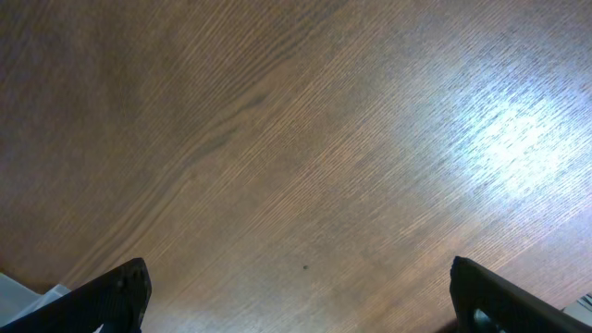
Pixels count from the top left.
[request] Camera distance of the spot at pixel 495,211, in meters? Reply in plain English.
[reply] The range from the camera to the spot at pixel 495,211 is 0.279 meters.
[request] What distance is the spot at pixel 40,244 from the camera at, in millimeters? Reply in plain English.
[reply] The range from the camera to the spot at pixel 40,244 is 310 millimeters.
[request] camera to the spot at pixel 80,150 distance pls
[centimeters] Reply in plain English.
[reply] From the viewpoint of this photo, the spot at pixel 80,150 is 27.3 centimeters away.
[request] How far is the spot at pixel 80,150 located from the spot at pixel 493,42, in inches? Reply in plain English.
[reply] The segment joining the spot at pixel 80,150 and the spot at pixel 493,42 has a length of 14.3 inches.
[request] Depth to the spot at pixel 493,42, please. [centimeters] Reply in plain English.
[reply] The spot at pixel 493,42 lies at roughly 23.1 centimeters from the camera.
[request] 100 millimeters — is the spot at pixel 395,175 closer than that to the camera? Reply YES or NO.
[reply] NO
